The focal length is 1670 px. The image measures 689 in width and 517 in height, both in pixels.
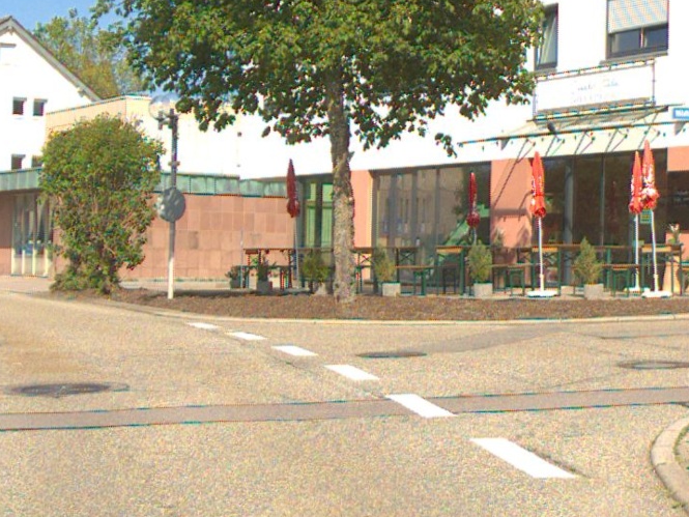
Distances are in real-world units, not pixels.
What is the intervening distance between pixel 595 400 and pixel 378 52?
38.4 feet

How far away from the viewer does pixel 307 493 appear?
959 centimetres

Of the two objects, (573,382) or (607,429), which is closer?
(607,429)

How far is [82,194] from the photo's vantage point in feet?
119

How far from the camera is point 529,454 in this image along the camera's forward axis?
10995 millimetres

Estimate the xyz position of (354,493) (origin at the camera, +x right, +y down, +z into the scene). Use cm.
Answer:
(6, 127, 958)

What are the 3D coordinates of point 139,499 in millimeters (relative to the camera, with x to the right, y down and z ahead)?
(-1128, 1261, 9272)

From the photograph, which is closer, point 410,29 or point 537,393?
point 537,393

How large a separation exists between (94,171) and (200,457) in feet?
79.3

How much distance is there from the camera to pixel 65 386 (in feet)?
52.9

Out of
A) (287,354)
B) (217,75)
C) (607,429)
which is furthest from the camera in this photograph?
(217,75)

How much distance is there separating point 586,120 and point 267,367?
49.8 ft

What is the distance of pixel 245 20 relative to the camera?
25312 mm

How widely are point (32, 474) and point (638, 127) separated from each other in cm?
2157

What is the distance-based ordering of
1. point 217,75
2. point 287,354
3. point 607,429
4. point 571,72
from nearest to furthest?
point 607,429 → point 287,354 → point 217,75 → point 571,72

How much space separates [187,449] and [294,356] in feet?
25.5

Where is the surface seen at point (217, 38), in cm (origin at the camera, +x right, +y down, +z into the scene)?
(-195, -322, 2561)

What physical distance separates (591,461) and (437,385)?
186 inches

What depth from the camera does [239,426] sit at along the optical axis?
42.1ft

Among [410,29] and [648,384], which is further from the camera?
[410,29]

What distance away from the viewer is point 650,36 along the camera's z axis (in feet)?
101

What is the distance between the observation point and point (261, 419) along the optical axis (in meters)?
13.1

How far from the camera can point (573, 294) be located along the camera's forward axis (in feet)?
95.6
